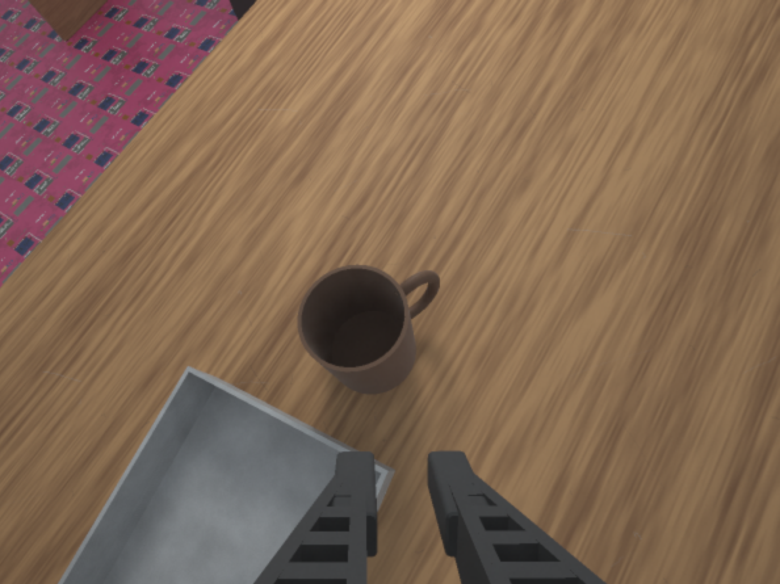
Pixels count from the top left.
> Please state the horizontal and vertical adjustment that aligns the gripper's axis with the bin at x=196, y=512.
left: 15.4cm, down: 17.3cm
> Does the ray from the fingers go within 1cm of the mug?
no
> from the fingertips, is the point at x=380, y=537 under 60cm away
yes
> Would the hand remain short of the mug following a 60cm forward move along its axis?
no
